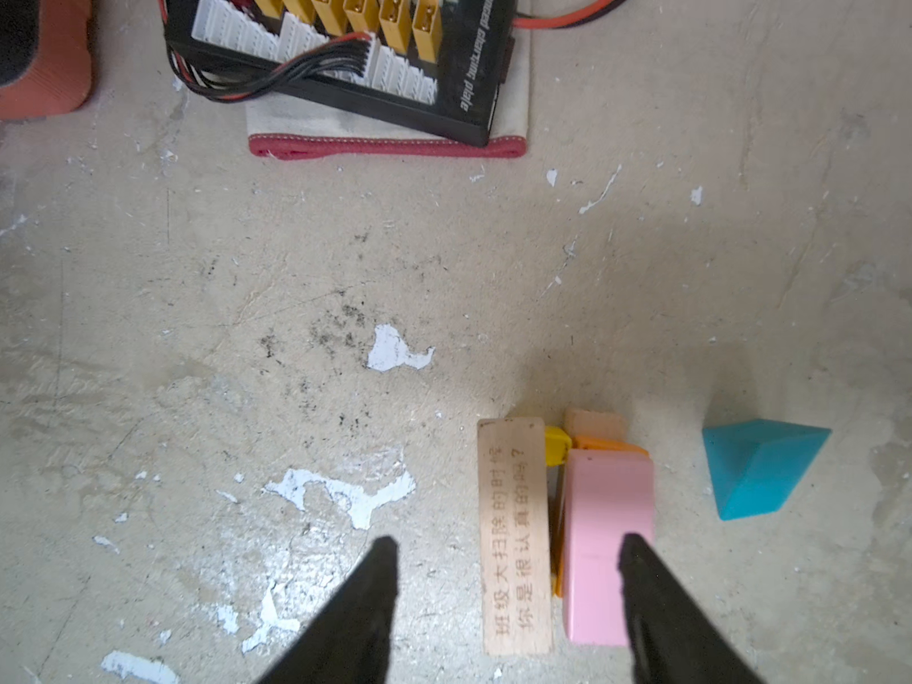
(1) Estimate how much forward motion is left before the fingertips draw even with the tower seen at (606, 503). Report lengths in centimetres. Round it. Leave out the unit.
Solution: 4
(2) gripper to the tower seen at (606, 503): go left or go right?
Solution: right
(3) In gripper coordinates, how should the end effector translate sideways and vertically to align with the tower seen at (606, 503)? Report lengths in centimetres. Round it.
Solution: right: 4, down: 2
